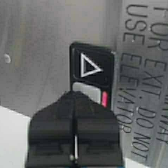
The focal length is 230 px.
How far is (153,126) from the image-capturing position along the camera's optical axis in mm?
164

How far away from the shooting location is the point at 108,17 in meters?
0.14

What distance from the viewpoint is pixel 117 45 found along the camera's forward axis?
5.90 inches

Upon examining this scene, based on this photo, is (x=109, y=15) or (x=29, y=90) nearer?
(x=109, y=15)

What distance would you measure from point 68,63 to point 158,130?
8.5 cm

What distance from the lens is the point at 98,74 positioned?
0.17 m

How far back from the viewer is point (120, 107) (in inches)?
6.79

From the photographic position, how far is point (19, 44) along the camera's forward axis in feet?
0.64

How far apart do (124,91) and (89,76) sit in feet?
0.10

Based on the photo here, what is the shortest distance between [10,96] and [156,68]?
15.7cm

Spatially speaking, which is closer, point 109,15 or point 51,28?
point 109,15

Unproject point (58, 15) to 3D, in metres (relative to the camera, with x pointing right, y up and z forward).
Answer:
(-0.019, 0.051, 0.164)

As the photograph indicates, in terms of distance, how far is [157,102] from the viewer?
0.15 metres

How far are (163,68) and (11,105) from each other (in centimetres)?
16.8

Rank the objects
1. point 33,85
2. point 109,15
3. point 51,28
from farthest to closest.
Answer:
1. point 33,85
2. point 51,28
3. point 109,15

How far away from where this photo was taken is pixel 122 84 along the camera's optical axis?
0.16 m

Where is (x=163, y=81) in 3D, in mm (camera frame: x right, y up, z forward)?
(52, 1, 145)
